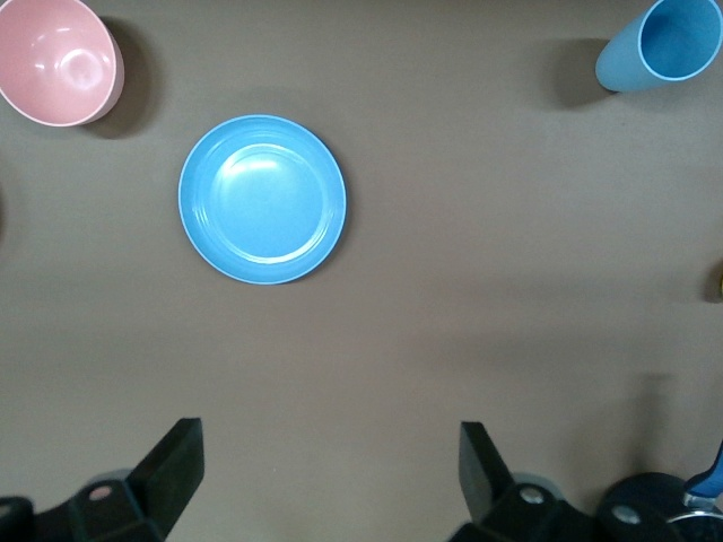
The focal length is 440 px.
**Question:** need width of the blue plate
A rough figure will do.
**Answer:** 20cm

**Question:** What's the range from the camera to the blue plate? A rough figure will do.
**Answer:** 54cm

